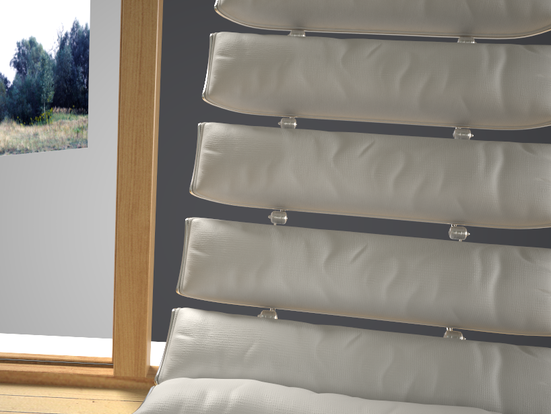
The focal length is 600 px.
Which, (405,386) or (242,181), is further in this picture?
(242,181)

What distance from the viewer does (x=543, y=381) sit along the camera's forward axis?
797 millimetres

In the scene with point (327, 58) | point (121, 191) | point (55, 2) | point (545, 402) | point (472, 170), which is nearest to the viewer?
point (545, 402)

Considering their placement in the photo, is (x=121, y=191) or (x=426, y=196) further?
(x=121, y=191)

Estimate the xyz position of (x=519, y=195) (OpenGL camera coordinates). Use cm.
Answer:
(35, 2, -87)

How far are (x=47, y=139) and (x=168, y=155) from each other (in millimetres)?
24843

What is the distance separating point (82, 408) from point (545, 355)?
99cm

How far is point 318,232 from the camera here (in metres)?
0.91

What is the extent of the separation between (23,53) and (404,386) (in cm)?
2429

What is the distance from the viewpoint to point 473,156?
2.89 ft

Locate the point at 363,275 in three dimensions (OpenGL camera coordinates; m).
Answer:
(0.13, -0.10, -0.87)

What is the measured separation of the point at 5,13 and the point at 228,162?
2326 cm

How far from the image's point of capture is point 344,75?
930mm

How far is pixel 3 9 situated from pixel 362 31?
2312 cm

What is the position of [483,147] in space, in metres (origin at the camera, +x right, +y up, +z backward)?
(0.31, 0.09, -0.89)

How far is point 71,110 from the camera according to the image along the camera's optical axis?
25876 millimetres

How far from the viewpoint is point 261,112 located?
1006 mm

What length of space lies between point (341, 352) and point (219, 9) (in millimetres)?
598

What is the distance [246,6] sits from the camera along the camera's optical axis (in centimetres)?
100

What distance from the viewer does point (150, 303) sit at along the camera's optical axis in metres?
1.45

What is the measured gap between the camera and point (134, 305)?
142 cm

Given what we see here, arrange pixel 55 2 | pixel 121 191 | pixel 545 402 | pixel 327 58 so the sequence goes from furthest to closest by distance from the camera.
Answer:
pixel 55 2, pixel 121 191, pixel 327 58, pixel 545 402
